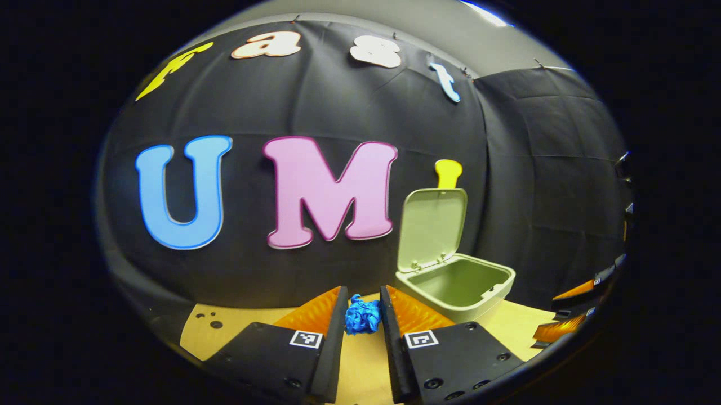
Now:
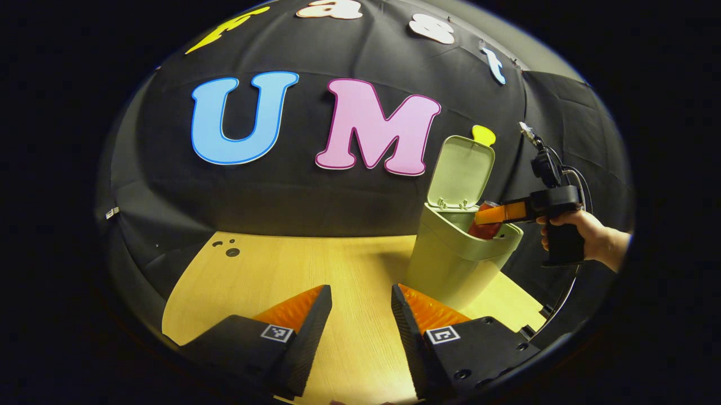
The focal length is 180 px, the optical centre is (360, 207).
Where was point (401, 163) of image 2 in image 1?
[364, 227]
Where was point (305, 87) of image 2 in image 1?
[241, 151]
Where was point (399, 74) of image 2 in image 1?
[343, 119]
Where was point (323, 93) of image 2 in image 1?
[261, 159]
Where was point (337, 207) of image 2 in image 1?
[306, 282]
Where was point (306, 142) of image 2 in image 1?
[256, 219]
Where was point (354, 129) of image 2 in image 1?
[302, 200]
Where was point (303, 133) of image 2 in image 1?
[248, 210]
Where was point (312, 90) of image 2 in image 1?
[250, 154]
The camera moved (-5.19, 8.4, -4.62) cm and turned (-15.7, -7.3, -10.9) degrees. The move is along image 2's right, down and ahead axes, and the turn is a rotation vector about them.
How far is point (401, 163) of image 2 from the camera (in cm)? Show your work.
Same point in image 1: (364, 227)
Lens distortion: too large to triangulate
Estimated depth ≈ 53.5 cm
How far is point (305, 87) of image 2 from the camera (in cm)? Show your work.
Same point in image 1: (241, 151)
Lens distortion: too large to triangulate
Estimated depth ≈ 35.6 cm
